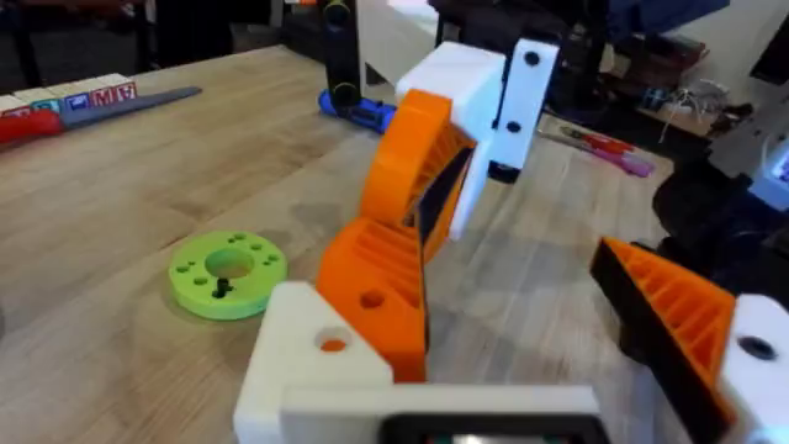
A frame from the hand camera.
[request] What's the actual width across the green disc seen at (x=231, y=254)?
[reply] 8.5 cm
